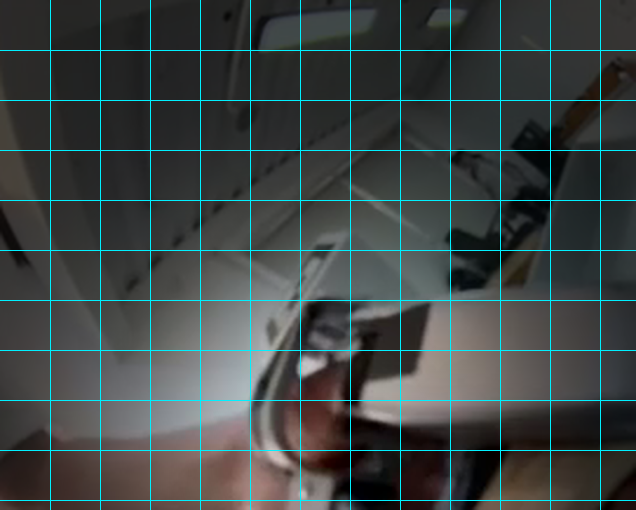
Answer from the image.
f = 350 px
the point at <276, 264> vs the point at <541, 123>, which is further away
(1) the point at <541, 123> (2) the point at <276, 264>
(1)
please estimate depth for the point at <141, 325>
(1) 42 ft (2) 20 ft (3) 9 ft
(3)
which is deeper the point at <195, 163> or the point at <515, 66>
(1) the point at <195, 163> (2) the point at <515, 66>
(2)
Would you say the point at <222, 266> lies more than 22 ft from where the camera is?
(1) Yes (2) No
(2)
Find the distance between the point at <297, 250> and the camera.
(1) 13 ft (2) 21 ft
(1)
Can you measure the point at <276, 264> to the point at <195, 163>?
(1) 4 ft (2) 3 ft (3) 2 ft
(1)
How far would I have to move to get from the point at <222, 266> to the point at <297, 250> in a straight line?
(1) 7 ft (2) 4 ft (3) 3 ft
(3)
